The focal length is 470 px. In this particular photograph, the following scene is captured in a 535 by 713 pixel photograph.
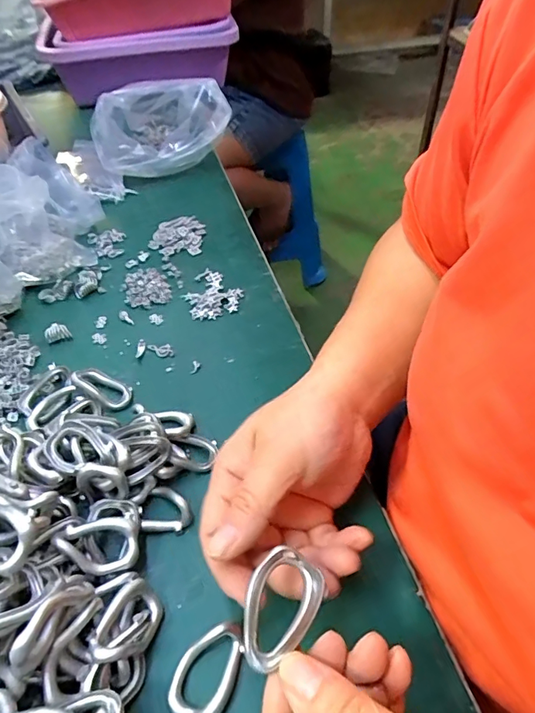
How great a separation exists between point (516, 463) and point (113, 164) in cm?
54.0

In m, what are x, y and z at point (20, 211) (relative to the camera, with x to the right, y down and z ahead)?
(-0.209, -0.123, 0.396)

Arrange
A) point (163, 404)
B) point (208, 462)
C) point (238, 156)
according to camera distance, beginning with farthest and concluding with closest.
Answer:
point (238, 156) → point (163, 404) → point (208, 462)

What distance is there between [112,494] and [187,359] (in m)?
0.131

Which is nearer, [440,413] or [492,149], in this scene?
[492,149]

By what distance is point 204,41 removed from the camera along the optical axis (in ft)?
2.182

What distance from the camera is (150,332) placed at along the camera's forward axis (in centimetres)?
40.9

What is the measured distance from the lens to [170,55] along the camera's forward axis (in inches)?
26.45

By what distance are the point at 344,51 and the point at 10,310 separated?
6.290 ft

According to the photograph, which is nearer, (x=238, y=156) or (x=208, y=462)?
(x=208, y=462)

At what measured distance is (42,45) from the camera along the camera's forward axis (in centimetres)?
65.9

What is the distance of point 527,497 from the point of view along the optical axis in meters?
0.181

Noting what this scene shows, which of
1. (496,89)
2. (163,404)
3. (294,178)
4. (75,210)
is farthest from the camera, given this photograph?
(294,178)

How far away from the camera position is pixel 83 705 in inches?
8.17

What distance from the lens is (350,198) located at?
5.834ft

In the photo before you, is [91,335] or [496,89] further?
[91,335]

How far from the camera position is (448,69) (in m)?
1.308

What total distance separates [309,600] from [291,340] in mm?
229

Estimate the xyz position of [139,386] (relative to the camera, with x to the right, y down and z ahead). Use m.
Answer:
(-0.101, 0.023, 0.370)

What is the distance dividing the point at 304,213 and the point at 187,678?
1248mm

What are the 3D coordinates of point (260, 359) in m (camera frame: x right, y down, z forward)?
(-0.006, 0.003, 0.383)

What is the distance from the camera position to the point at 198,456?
322 millimetres

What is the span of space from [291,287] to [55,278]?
3.282 ft
